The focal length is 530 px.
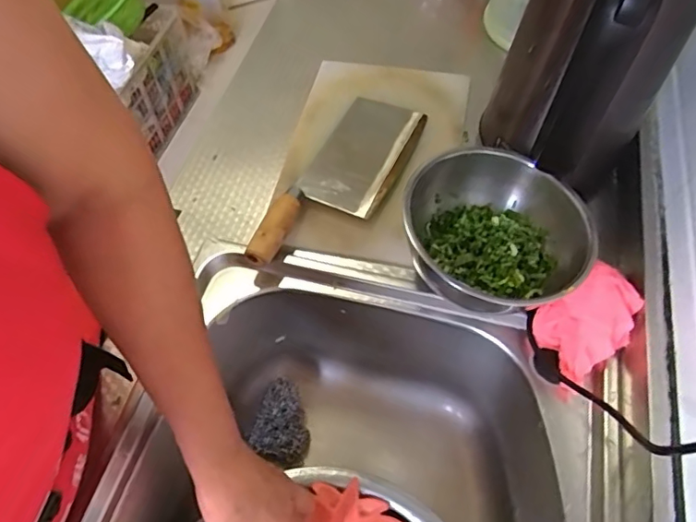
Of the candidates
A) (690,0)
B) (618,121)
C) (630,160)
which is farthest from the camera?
(630,160)

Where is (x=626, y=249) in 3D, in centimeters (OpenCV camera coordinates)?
(33.0, -1.4, 63.4)

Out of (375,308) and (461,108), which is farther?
(461,108)

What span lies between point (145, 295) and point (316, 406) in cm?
36.4

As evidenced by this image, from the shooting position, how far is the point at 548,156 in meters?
0.51

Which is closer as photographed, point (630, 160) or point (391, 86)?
point (630, 160)

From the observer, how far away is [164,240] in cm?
33.3

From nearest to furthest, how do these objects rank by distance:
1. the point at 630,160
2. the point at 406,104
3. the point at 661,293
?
the point at 661,293, the point at 630,160, the point at 406,104

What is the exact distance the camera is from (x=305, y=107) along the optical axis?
667mm

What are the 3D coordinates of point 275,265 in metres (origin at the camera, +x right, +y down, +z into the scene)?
(-0.074, 0.004, 0.548)

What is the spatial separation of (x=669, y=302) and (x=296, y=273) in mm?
343

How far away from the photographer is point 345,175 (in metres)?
0.59

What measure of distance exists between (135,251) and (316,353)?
35.9 centimetres

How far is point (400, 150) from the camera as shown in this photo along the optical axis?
616 mm

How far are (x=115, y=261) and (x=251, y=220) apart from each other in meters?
0.26

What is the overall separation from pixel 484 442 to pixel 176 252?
1.424 feet

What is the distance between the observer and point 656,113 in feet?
1.93

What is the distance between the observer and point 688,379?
406 millimetres

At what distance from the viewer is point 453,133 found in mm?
638

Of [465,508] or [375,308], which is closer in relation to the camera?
[375,308]

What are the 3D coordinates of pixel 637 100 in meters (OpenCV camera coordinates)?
(0.288, -0.159, 0.531)

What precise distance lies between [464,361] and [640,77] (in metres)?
0.32

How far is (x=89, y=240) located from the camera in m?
0.32
